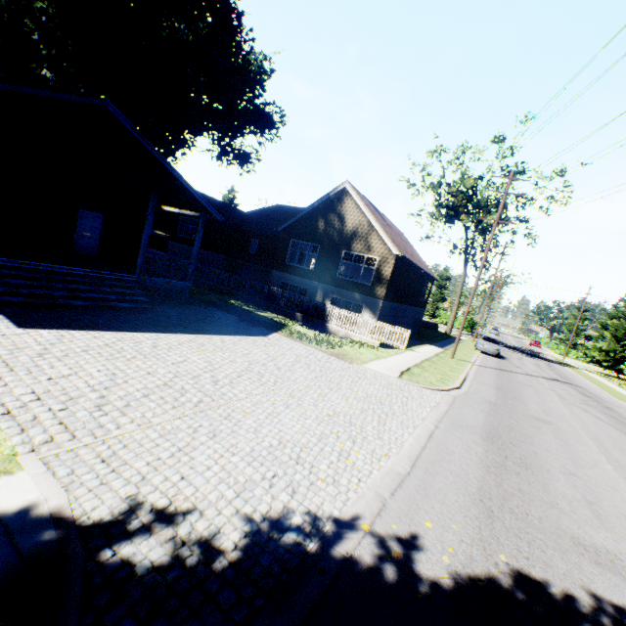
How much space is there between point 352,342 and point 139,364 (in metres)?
11.4

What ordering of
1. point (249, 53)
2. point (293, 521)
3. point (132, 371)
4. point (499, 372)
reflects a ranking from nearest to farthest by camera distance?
1. point (293, 521)
2. point (132, 371)
3. point (499, 372)
4. point (249, 53)

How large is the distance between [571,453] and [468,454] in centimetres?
441

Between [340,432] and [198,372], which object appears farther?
[198,372]

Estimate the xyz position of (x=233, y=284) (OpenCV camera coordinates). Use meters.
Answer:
(-6.63, -2.40, 26.03)

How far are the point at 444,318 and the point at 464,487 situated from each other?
57158 mm

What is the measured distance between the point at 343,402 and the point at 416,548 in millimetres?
4185

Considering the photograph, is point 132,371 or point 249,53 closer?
point 132,371

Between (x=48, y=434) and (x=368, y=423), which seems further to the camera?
(x=368, y=423)

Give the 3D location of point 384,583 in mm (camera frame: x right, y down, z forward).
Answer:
(783, 2945, 3408)

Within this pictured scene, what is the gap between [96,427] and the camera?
15.4 ft

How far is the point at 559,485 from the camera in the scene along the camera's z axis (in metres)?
6.80

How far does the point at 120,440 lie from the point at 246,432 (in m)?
1.93

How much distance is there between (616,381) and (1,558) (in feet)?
170

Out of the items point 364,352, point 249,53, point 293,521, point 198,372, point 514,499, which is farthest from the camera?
point 249,53

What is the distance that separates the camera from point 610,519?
5.97m

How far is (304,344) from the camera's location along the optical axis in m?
13.7

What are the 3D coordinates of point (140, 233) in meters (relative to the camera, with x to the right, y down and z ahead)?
(-9.67, -4.46, 17.53)

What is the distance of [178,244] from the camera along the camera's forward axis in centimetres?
3366

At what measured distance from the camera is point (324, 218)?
24.6 meters

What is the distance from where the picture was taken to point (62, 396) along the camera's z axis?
17.2 ft

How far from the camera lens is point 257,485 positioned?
431 centimetres

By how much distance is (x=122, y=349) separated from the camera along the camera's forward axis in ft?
25.8
